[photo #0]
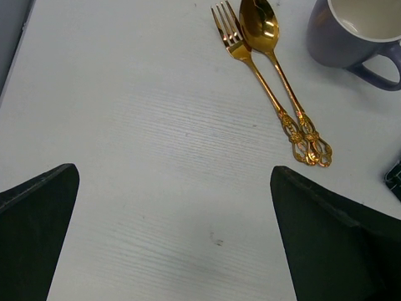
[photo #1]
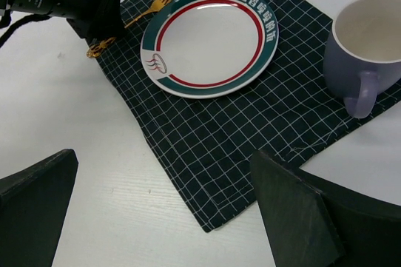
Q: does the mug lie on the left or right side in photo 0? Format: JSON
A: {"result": "right"}
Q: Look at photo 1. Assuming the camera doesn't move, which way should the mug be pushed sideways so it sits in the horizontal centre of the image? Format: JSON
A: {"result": "left"}
